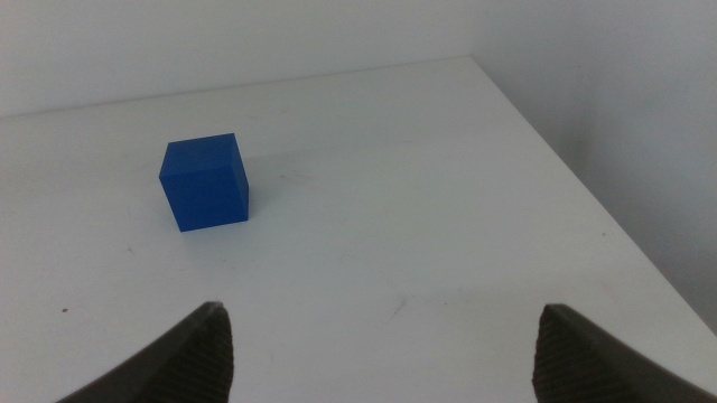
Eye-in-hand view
Report the depth value at the blue cube @ (206, 183).
a. 130.3 centimeters
b. 68.7 centimeters
c. 19.1 centimeters
d. 36.3 centimeters
Answer:
d
How far is it from the spot at pixel (45, 245) over to the blue cube @ (206, 183)?
a. 8.1 centimeters
b. 14.0 centimeters
Answer:
b
What's the range from the camera to the spot at pixel (234, 59)?
a. 27.4 centimeters
b. 60.1 centimeters
Answer:
b
What distance is the spot at pixel (630, 275) from the camera at?
a. 13.0 centimeters
b. 30.8 centimeters
c. 20.0 centimeters
d. 47.3 centimeters
Answer:
b
What's the distance between the spot at pixel (348, 289) and the spot at pixel (52, 73)?
a. 25.4 centimeters
b. 48.5 centimeters
Answer:
b
i need the depth for the spot at pixel (348, 289)
a. 67.5 centimeters
b. 32.0 centimeters
c. 15.2 centimeters
Answer:
b
